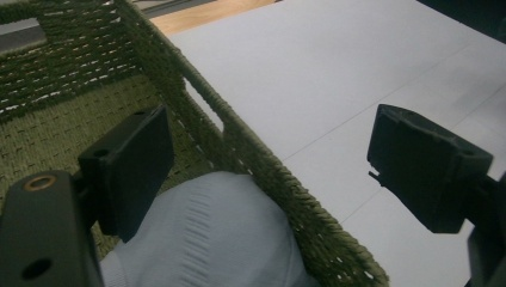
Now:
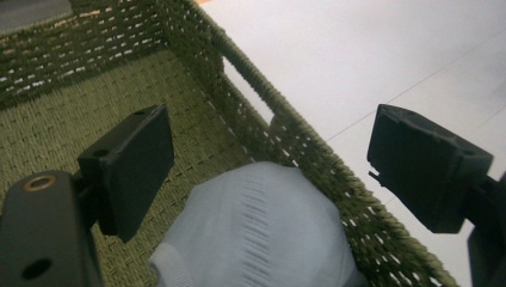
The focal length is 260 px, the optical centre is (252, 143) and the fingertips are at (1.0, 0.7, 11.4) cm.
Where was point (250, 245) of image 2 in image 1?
[190, 248]
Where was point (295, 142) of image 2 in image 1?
[245, 150]
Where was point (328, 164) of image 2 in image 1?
[269, 166]
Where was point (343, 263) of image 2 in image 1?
[289, 266]
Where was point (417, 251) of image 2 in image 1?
[348, 244]
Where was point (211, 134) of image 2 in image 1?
[179, 151]
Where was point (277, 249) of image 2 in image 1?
[217, 251]
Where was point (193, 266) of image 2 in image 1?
[130, 268]
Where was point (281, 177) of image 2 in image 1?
[230, 183]
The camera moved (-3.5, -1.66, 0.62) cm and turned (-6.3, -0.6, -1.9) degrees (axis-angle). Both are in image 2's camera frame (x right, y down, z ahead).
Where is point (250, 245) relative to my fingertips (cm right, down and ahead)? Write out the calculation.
Same point in image 1: (190, 248)
Lens distortion: small
With the camera's turn undone = (190, 248) rotated by (6.3, 0.6, 1.9) degrees = (192, 214)
Disparity in x = 192 − 250 = -58 px
Pixels from centre = 192 − 252 = -60 px
Depth = (focal length × move right − pixels from centre × move ahead) ÷ disparity = (260 × (-3.5) − (-60) × 0.62) ÷ (-58) = (-910 − (-37.2)) ÷ (-58) = -872.8 ÷ (-58) = 15.0 cm
Right of the camera = (x − centre x) × depth ÷ focal length = (250 − 252) × 15.0 ÷ 260 = -0.1 cm
Down from the camera = (y − centre y) × depth ÷ focal length = (245 − 143) × 15.0 ÷ 260 = 5.9 cm
Offset = (right, down, depth) − fingertips = (-0.1, 5.9, 15.0) − (1.0, 0.7, 11.4) = (-1.1, 5.2, 3.6) cm
Between the fingers? no
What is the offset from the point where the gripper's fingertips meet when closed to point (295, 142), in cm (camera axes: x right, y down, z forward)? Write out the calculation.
Same point in image 1: (245, 150)
Lens distortion: small
With the camera's turn undone = (245, 150) rotated by (6.3, 0.6, 1.9) degrees = (248, 121)
Disparity in x = 248 − 295 = -47 px
Pixels from centre = 248 − 252 = -4 px
Depth = (focal length × move right − pixels from centre × move ahead) ÷ disparity = (260 × (-3.5) − (-4) × 0.62) ÷ (-47) = (-910 − (-2.48)) ÷ (-47) = -907.52 ÷ (-47) = 19.3 cm
Right of the camera = (x − centre x) × depth ÷ focal length = (295 − 252) × 19.3 ÷ 260 = 3.2 cm
Down from the camera = (y − centre y) × depth ÷ focal length = (142 − 143) × 19.3 ÷ 260 = -0.1 cm
Offset = (right, down, depth) − fingertips = (3.2, -0.1, 19.3) − (1.0, 0.7, 11.4) = (2.2, -0.8, 7.9) cm
Between the fingers? no
